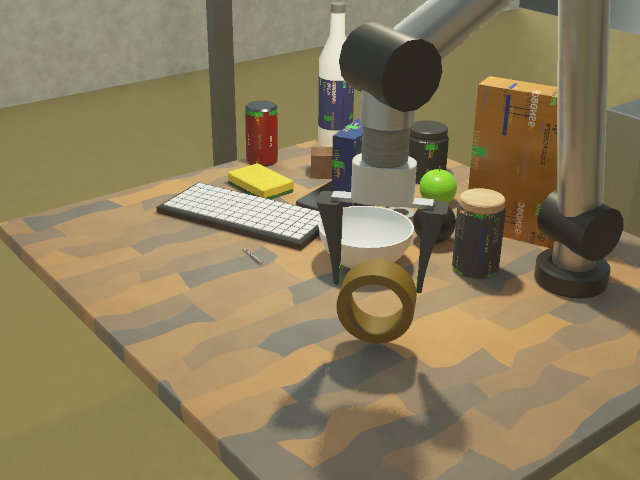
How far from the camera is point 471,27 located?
1.037 metres

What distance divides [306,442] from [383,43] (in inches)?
18.62

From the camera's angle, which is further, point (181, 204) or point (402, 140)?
point (181, 204)

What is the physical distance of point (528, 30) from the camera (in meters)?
6.122

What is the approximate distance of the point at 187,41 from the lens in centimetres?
502.3

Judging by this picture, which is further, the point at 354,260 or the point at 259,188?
the point at 259,188

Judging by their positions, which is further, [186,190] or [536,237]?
[186,190]

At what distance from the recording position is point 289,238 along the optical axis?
1.466 metres

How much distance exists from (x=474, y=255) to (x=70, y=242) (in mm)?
674

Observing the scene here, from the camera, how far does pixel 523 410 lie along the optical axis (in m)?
1.083

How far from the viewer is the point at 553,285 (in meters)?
1.332

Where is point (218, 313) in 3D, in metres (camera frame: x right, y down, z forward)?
(-0.149, 0.108, 1.277)

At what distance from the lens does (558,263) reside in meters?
1.341

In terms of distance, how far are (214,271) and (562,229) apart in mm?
543

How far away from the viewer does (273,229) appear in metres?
1.492

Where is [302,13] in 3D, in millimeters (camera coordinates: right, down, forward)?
(-110, -1424, 5469)

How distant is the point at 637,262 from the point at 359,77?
0.667m
